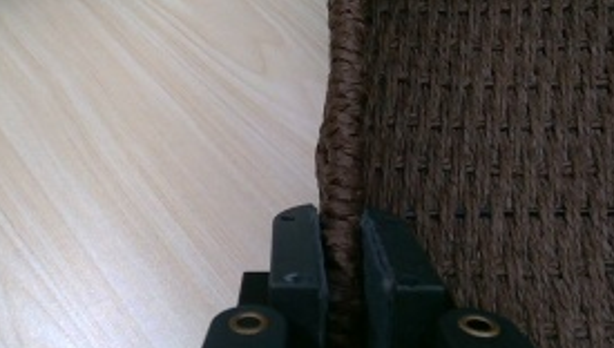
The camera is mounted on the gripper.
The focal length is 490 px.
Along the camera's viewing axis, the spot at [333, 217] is 10.4 centimetres out.
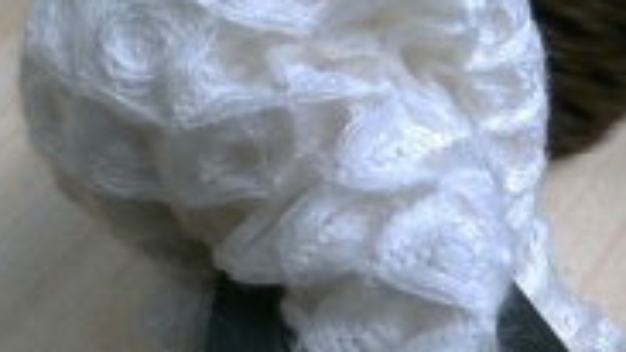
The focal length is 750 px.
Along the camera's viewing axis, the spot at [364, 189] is 7.0 centimetres out.
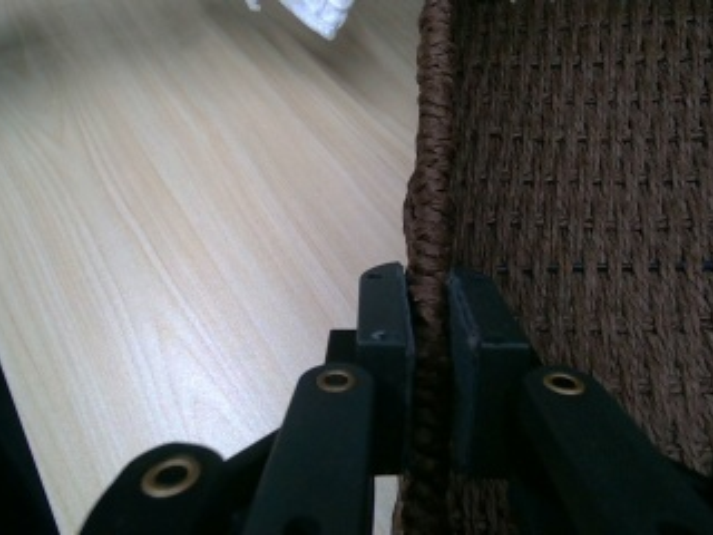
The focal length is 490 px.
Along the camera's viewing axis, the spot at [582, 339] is 18.0 centimetres out.
